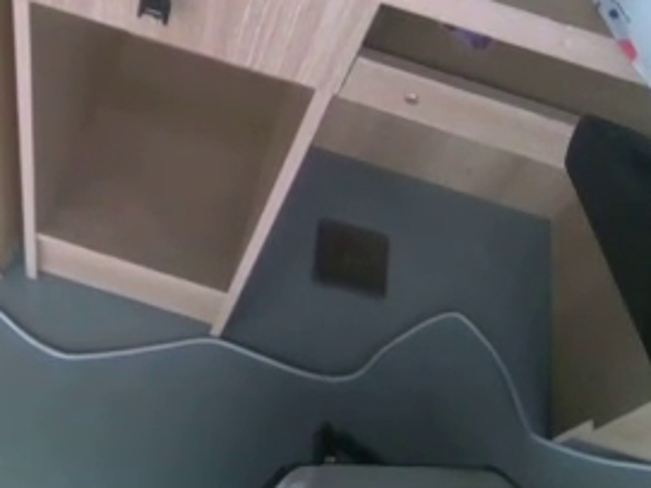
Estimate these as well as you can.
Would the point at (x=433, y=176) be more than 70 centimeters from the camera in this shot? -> Yes
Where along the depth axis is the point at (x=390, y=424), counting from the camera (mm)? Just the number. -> 1152
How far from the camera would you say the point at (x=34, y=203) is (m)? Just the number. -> 0.908
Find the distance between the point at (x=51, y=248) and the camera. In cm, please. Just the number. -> 100.6
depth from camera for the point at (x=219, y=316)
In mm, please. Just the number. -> 1073
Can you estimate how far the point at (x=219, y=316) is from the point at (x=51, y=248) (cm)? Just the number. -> 24.4
